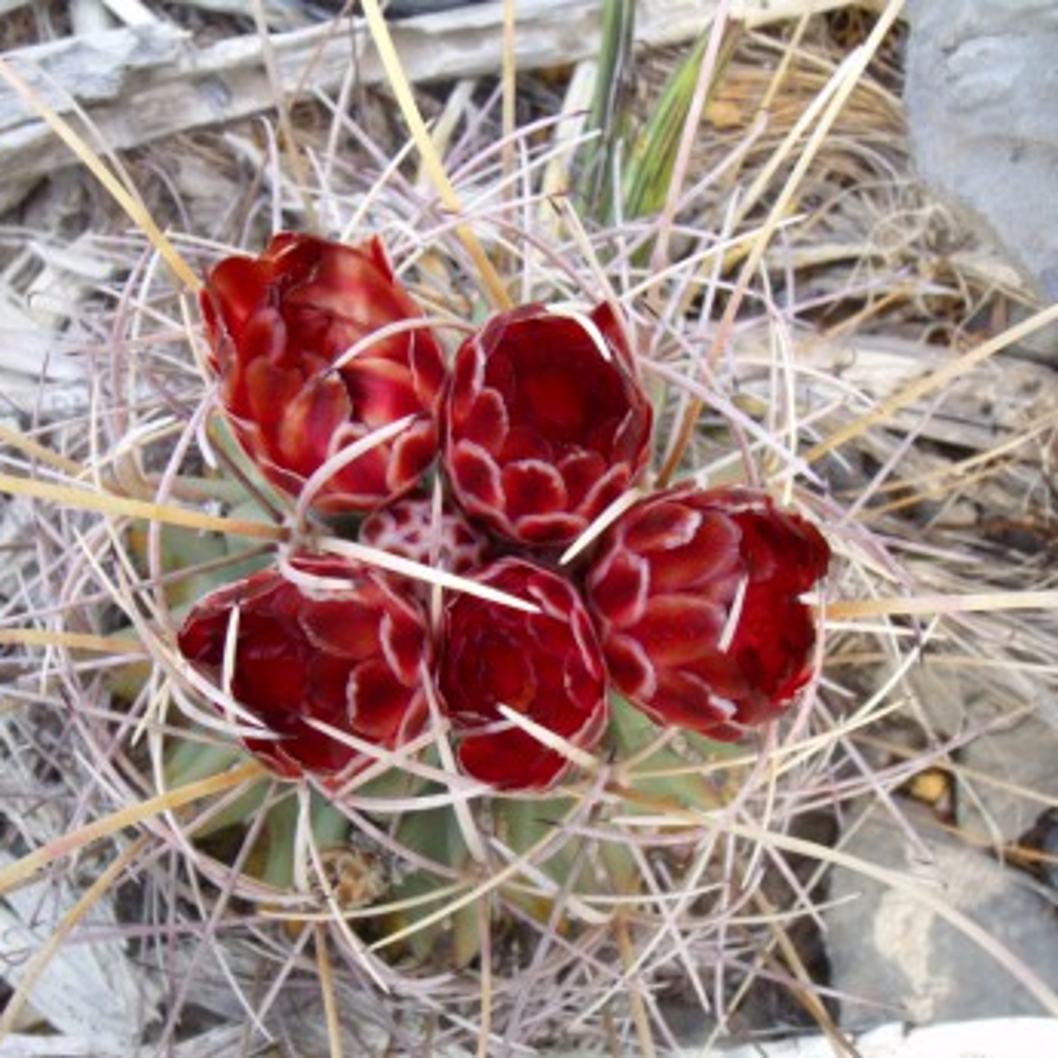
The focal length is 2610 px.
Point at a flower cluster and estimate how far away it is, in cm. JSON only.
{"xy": [498, 529], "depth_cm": 25.8}
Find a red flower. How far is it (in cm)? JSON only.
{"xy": [302, 375], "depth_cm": 25.0}
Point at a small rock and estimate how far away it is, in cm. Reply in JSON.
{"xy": [936, 952], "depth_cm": 35.7}
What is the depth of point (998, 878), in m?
0.363
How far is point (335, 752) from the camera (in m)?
0.250
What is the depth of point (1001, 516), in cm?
37.3
